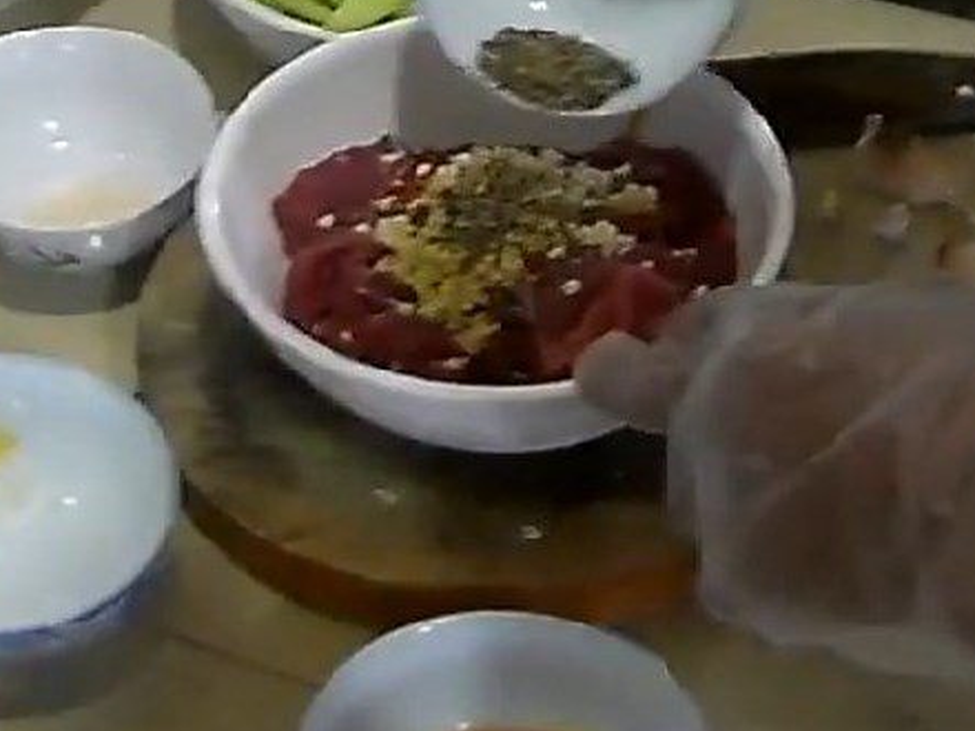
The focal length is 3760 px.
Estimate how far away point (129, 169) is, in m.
1.355
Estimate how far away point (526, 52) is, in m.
1.308
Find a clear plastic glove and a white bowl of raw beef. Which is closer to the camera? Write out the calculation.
Clear plastic glove: at (909, 475), depth: about 109.8 cm
White bowl of raw beef: at (435, 125), depth: about 134.8 cm
Comparison: 109.8 < 134.8
Closer: clear plastic glove
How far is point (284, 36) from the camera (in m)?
1.358
